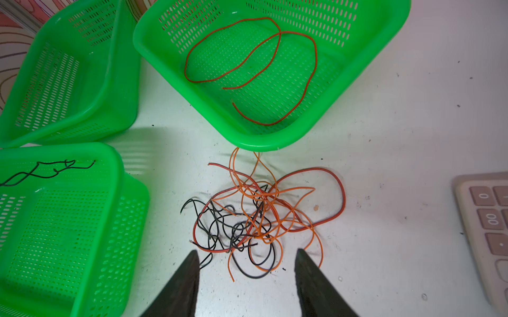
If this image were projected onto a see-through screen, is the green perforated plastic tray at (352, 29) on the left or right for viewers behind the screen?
Left.
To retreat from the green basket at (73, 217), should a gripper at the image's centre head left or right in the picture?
Right.
